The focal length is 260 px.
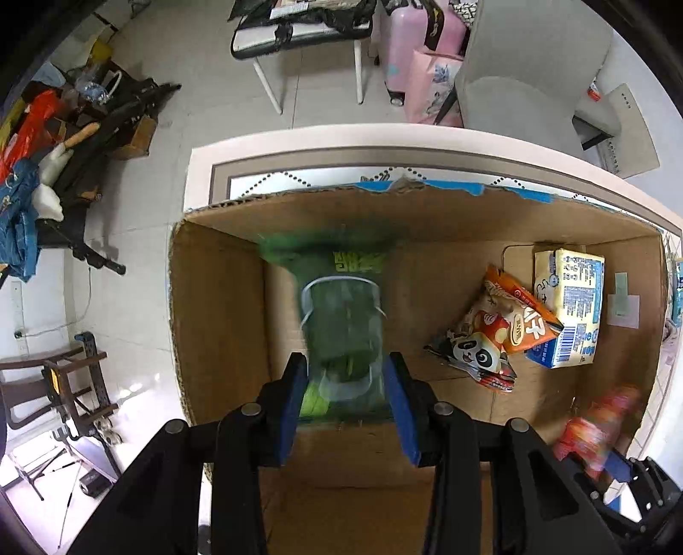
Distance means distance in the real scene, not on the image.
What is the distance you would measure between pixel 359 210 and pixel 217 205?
2.52 inches

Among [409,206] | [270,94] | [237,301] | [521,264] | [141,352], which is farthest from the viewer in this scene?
[141,352]

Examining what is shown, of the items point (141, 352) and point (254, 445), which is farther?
point (141, 352)

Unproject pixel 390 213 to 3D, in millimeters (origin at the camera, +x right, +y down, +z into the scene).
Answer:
(23, -37, 120)

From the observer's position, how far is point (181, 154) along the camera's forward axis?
3.065ft

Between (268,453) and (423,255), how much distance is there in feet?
0.57

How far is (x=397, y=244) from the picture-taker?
19.4cm

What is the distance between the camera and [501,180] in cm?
19.1

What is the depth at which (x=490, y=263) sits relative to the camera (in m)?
0.19

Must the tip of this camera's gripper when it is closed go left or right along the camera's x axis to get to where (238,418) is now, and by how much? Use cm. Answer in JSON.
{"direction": "left", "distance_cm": 3.2}

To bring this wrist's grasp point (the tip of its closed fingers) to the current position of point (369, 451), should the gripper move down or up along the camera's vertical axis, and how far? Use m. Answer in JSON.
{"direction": "down", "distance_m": 0.112}

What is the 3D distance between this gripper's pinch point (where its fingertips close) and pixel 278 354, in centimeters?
9.4

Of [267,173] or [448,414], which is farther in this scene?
[267,173]

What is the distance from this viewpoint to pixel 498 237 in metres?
0.17

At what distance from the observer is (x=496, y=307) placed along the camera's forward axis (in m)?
0.16

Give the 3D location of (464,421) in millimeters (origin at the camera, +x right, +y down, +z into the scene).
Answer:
(36, 40, 66)

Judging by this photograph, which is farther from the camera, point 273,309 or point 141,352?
point 141,352

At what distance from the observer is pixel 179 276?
4.20 inches

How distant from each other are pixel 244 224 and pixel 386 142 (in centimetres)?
14.7

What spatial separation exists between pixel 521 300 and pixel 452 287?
5.7 cm

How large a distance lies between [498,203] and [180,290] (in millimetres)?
152

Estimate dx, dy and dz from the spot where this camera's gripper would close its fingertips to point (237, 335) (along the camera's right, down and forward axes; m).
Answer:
(-0.068, -0.006, 0.027)

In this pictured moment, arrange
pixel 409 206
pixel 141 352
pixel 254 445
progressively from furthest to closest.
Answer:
pixel 141 352 → pixel 409 206 → pixel 254 445

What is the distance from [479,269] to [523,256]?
47 mm

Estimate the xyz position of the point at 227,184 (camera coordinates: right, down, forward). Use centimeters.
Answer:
(-10.7, -9.8, 21.1)

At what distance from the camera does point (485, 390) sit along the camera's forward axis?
196mm

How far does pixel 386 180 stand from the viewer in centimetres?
20.0
